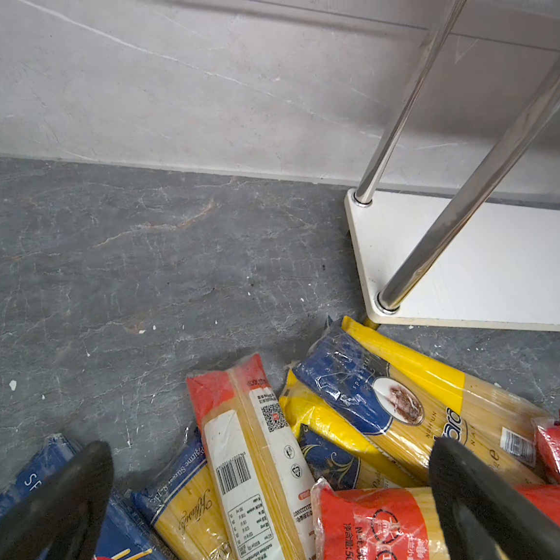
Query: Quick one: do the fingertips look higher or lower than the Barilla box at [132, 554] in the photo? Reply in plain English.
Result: The fingertips are higher in the photo.
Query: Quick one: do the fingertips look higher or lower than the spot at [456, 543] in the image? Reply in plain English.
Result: In the image, the fingertips appear higher than the spot at [456, 543].
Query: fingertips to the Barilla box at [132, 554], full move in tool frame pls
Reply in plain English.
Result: In the end effector's own frame, reaching the Barilla box at [132, 554] takes a move of 0.105 m to the left, 0.202 m down and 0.073 m forward.
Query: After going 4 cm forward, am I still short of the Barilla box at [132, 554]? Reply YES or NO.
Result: YES
